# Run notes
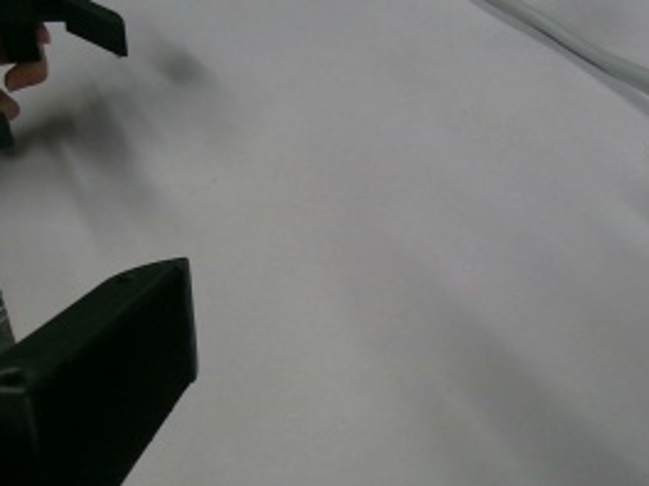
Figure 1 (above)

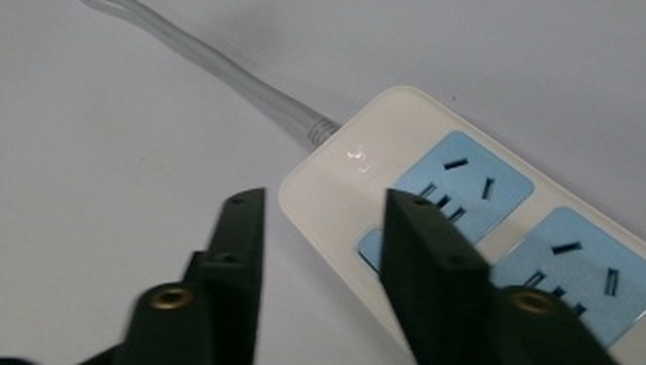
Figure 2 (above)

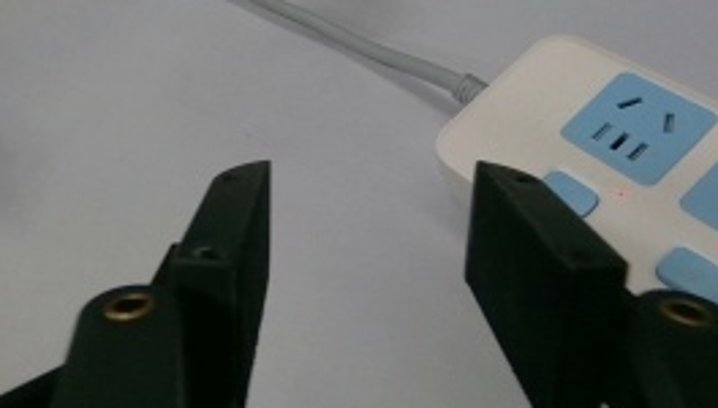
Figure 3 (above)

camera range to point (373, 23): 0.29 m
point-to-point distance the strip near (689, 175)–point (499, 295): 0.12 m
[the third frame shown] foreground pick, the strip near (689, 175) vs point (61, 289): the strip near (689, 175)
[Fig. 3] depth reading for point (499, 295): 0.09 m
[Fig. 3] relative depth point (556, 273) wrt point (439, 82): -0.18 m
